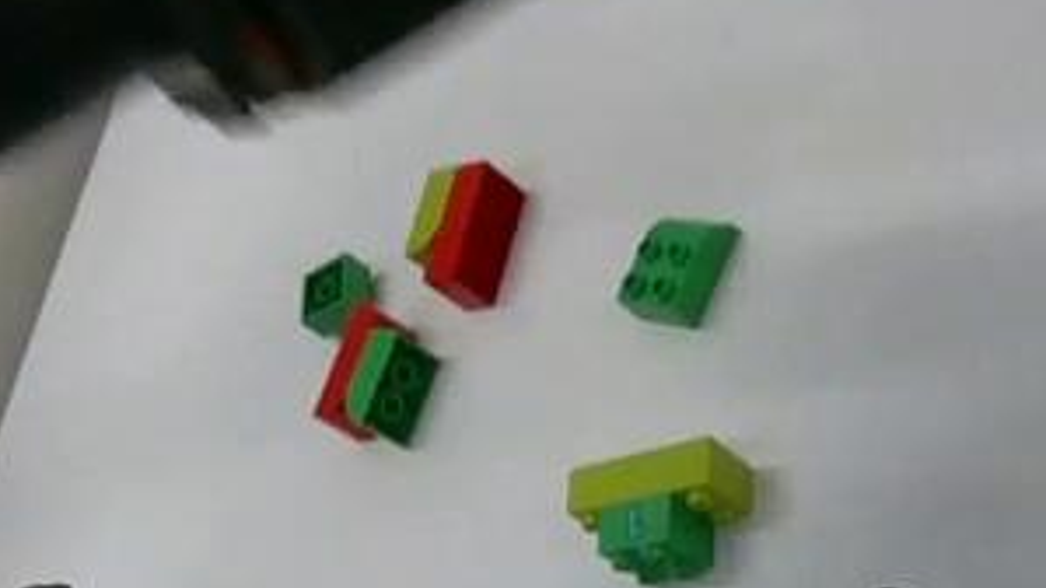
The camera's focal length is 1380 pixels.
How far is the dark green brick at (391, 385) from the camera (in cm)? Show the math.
Real span: about 4.6 cm
Opposite edges: (372, 429), (412, 340)
Span in the image = sqrt((412 - 372)^2 + (429 - 340)^2) = 98 px
Depth = focal length * real span / span in the image = 1380 * 4.6 / 98 = 64.8 cm
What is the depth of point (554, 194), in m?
0.652
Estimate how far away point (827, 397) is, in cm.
51.0
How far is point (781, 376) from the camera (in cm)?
52.7
